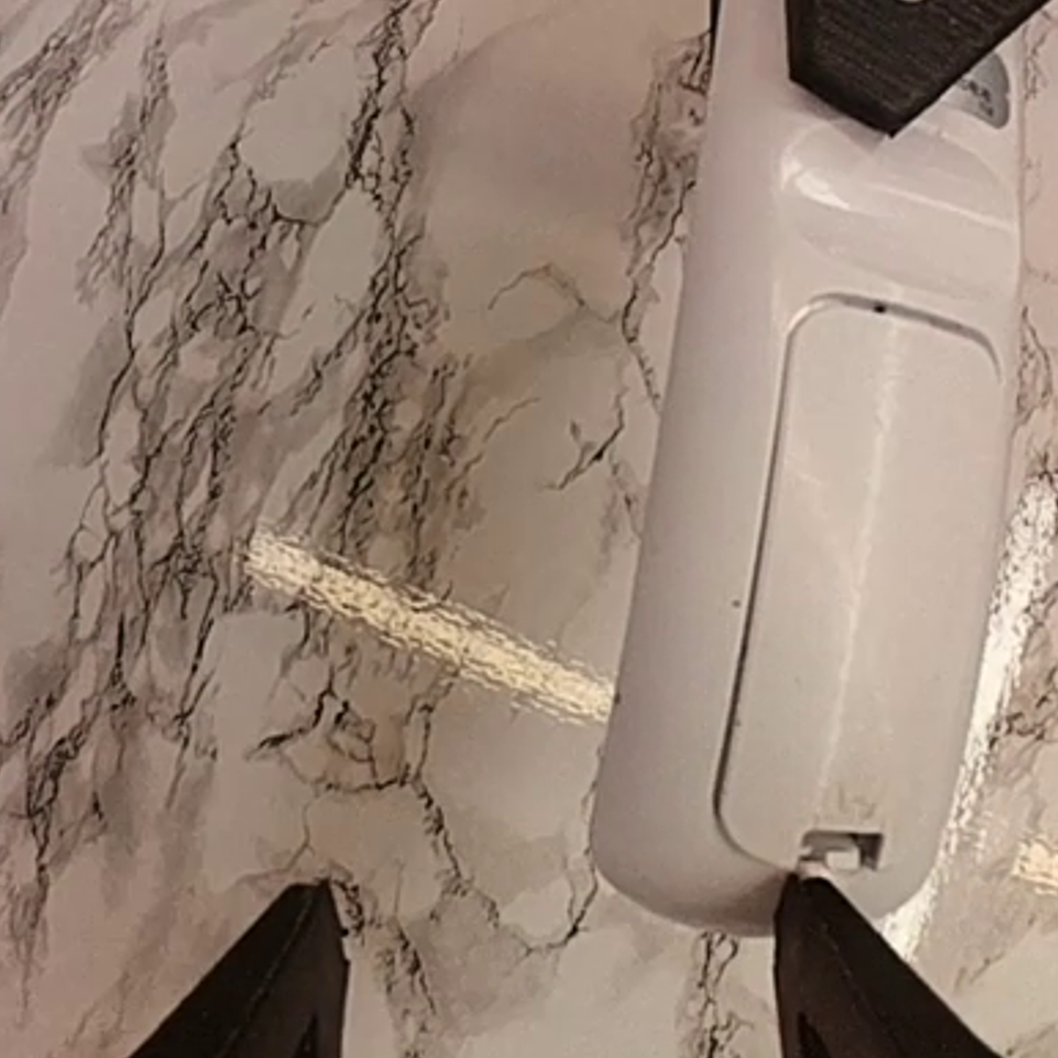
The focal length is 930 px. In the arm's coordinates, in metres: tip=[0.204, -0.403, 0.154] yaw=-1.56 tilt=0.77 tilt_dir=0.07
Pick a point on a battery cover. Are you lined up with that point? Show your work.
Battery cover: pixel (862, 568)
Spot straight below the gripper: (599, 838)
Error right in the picture ≈ 0.033 m
Error up in the picture ≈ 0.038 m
Picture right, in the arm's axes = (cos(yaw), sin(yaw)) = (cos(-1.56), sin(-1.56)) = (0.011, -1.000)
Picture up, in the arm's axes = (-sin(yaw), cos(yaw)) = (1.000, 0.011)
Move = error right × picture right + error up × picture up = 0.033 × (0.011, -1.000) + 0.038 × (1.000, 0.011) = (0.038, -0.033) m
Goal = tip + move = (0.204, -0.403) + (0.038, -0.033) = (0.242, -0.436) m
Length of the move = √(0.038² + (-0.033)²) = 0.050 m
Lined up (within 0.02 m)? 0.050 ≥ 0.02, so no
